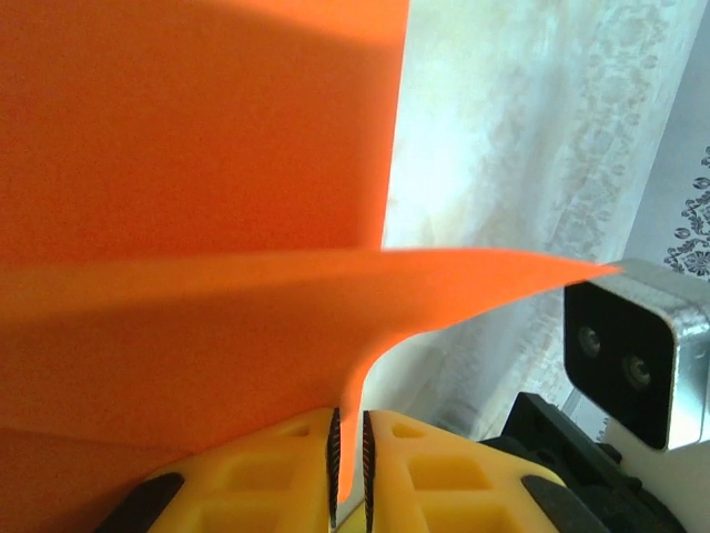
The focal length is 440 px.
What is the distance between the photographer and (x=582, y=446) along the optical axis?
14.5cm

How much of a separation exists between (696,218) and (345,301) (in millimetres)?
570

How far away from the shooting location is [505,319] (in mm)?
188

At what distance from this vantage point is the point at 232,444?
0.073m

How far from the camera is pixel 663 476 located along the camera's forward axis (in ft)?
0.422

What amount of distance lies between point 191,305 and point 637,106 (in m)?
0.319

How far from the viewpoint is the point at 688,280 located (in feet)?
0.383

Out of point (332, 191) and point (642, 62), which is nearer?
point (332, 191)

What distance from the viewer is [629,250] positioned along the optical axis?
1.777 ft

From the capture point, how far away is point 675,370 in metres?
0.106

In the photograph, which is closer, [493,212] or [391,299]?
[391,299]

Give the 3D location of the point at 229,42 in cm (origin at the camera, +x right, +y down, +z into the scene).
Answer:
(-1.5, -2.8, 5.3)

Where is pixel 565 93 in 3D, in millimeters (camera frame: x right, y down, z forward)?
(79, -64, 158)

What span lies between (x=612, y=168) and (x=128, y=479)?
0.306 meters

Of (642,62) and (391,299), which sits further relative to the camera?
(642,62)

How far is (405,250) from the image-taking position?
4.02 inches

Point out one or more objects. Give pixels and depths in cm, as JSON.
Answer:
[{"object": "bright orange paper sheet", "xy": [189, 189], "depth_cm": 5.6}]
